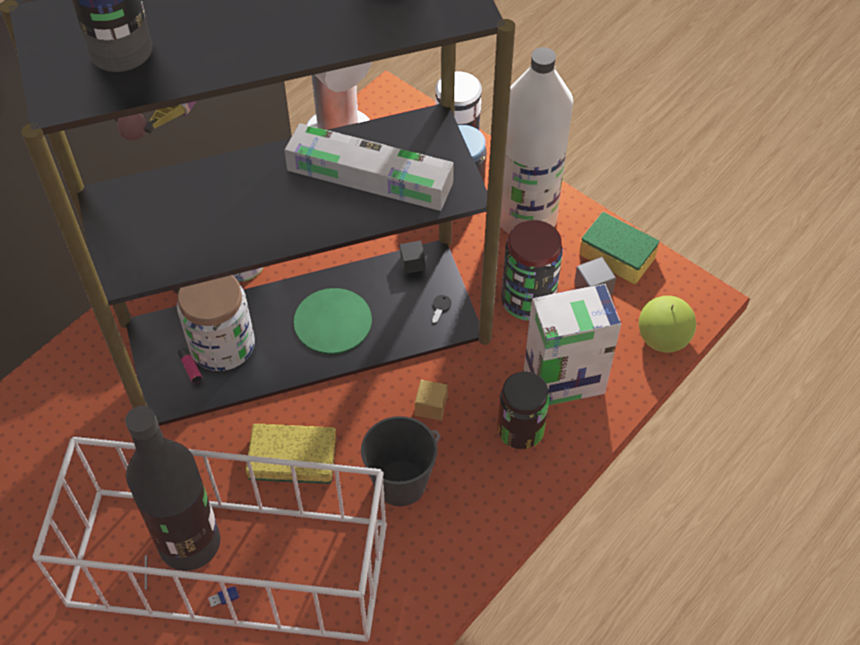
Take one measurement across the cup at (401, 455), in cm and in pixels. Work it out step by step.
Actual size ≈ 10.0 cm
Edges: (382, 420), (423, 493)
Size in pixels = sqrt((423 - 382)^2 + (493 - 420)^2) = 84 px
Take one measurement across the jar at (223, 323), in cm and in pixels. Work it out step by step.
Actual size ≈ 8.3 cm
Edges: (185, 333), (249, 317)
Size in pixels = sqrt((249 - 185)^2 + (333 - 317)^2) = 66 px
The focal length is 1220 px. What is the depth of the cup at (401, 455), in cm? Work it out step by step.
Depth = focal length * actual size / size in pixels = 1220 * 10.0 / 84 = 145.2 cm
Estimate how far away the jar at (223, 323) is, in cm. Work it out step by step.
Depth = focal length * actual size / size in pixels = 1220 * 8.3 / 66 = 153.4 cm
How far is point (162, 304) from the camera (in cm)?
167.1
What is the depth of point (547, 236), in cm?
156.5
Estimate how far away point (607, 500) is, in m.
2.42
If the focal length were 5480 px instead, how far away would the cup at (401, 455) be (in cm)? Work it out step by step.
Depth = focal length * actual size / size in pixels = 5480 * 10.0 / 84 = 652.4 cm
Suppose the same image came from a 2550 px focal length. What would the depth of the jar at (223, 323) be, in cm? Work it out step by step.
Depth = focal length * actual size / size in pixels = 2550 * 8.3 / 66 = 320.7 cm
